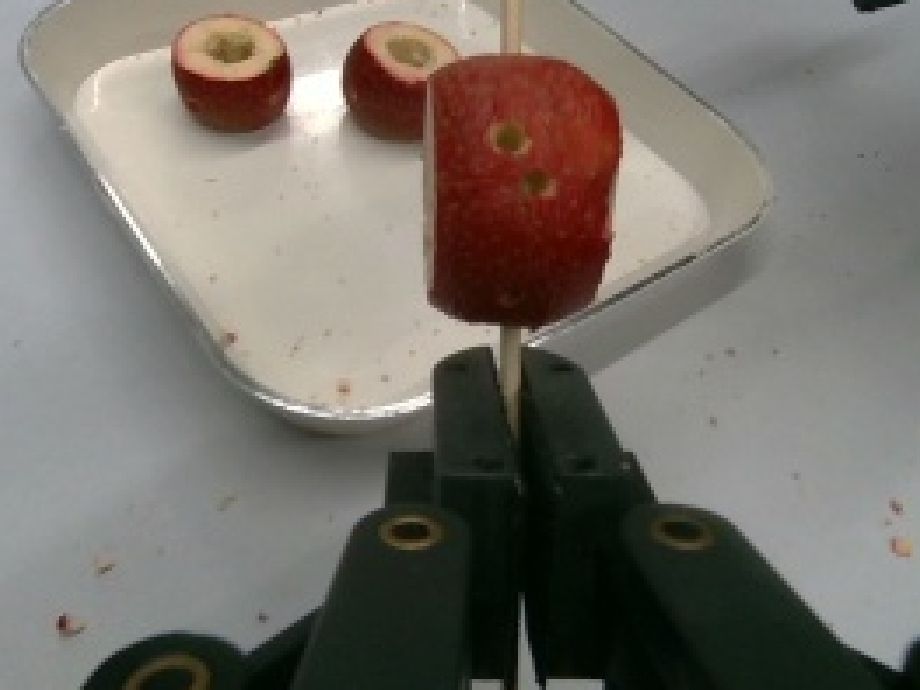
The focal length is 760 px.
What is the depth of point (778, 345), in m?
0.183
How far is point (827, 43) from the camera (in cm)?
27.6
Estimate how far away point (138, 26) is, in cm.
20.5
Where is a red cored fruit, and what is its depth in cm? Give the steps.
Location: (522, 138)
Edge pixels: (522, 57), (522, 323)
Apparent size = 323 - 57 = 266 px
Physical size ≈ 2.5 cm
Depth = focal length · physical size / apparent size = 760 · 2.5 / 266 = 7.1 cm
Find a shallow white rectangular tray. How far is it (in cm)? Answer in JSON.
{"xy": [271, 218], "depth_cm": 17.9}
